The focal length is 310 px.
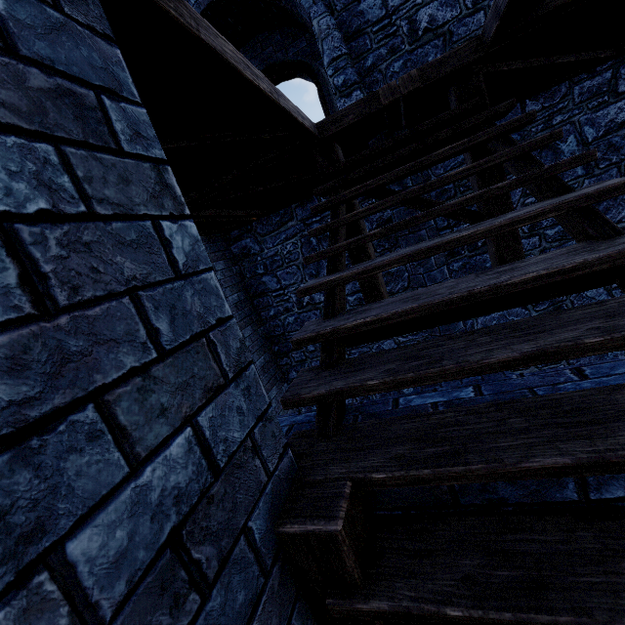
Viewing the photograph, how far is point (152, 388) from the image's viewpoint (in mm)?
778

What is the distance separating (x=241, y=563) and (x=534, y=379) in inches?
51.2

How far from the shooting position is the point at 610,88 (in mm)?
4500

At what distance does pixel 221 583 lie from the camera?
0.80m

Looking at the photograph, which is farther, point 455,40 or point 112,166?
point 455,40

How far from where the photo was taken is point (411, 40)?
501 centimetres

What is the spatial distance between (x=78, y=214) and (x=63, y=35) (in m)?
0.52

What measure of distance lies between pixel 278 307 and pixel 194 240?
6026mm

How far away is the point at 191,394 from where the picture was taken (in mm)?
884

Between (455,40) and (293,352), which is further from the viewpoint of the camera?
(293,352)

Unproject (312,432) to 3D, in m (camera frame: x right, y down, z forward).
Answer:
(0.00, 0.57, 1.49)

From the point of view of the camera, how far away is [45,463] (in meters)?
0.55

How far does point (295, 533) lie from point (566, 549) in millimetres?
788

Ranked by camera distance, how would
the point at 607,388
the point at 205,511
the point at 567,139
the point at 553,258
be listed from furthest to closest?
1. the point at 567,139
2. the point at 553,258
3. the point at 607,388
4. the point at 205,511

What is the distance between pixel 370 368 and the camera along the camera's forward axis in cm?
148

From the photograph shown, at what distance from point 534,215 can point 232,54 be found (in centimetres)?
176

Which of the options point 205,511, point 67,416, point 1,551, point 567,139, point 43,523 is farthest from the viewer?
point 567,139

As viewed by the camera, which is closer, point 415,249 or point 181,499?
point 181,499

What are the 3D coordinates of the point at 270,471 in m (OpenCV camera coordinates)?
(-0.15, 0.57, 1.11)

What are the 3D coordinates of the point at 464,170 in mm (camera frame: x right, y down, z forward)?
(1055, -988, 2172)

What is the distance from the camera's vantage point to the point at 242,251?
696cm

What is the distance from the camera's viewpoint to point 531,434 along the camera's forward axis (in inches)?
39.9

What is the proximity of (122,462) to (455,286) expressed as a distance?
154 centimetres
